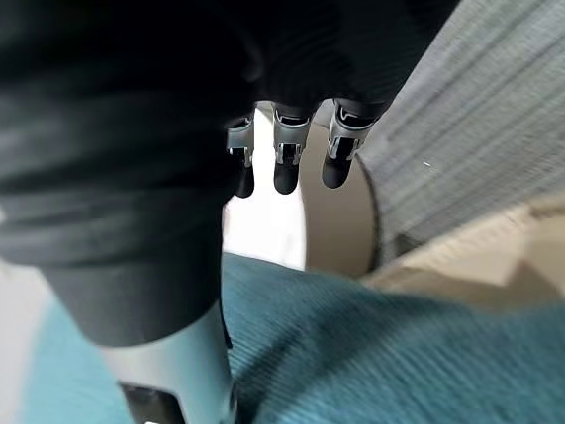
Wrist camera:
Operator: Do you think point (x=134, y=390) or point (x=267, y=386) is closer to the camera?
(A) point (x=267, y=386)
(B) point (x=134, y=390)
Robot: (B)
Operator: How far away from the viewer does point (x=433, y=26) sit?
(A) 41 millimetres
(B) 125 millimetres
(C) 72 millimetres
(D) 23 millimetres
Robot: (C)
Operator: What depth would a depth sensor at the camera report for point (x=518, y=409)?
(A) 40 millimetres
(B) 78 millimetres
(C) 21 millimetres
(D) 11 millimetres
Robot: (B)
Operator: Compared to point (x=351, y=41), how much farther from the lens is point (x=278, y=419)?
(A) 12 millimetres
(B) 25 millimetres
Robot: (B)
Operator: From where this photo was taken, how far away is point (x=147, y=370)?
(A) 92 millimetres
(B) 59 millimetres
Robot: (B)
